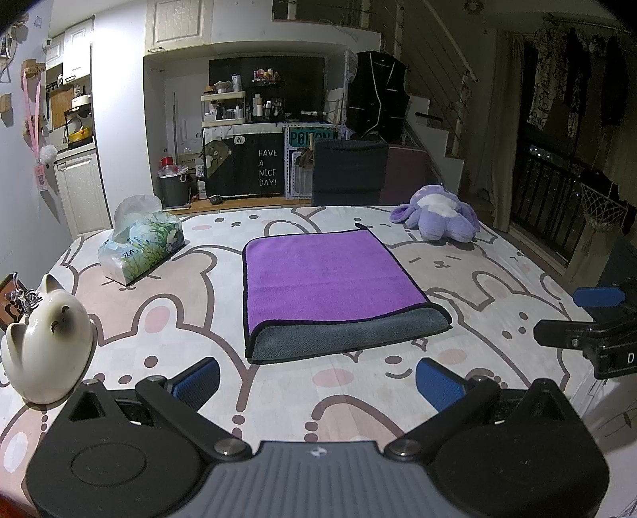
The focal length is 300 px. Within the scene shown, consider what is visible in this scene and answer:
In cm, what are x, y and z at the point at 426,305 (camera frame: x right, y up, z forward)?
(16.6, -2.3, 43.5)

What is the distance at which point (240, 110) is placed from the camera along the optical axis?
186.3 cm

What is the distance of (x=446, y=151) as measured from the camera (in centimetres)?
222.3

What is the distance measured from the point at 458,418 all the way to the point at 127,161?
7.954 feet

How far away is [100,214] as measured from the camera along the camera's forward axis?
192.1 centimetres

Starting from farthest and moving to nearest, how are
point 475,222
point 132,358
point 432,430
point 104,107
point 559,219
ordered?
point 559,219, point 104,107, point 475,222, point 132,358, point 432,430

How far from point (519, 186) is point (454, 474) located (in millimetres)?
3450

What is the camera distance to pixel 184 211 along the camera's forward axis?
2.09 m

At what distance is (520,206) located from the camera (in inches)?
100.44

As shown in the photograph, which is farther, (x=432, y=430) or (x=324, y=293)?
(x=324, y=293)

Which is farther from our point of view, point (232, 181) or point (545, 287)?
point (232, 181)

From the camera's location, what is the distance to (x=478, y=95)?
2189 millimetres

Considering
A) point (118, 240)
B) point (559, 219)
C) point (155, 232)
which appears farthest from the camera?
point (559, 219)

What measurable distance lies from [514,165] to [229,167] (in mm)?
2747

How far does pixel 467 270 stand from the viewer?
0.57 m

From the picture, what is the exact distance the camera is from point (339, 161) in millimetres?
1308

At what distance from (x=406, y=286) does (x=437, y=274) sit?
0.310 ft

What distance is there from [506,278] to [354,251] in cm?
34.9

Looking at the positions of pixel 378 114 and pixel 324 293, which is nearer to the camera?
pixel 324 293

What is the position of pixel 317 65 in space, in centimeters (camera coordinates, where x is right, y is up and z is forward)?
(0.0, 189.0, 197.2)

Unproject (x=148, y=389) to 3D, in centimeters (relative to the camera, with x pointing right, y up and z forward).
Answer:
(-5.7, -3.3, 8.4)

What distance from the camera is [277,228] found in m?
0.68

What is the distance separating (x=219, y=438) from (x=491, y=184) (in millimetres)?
3465
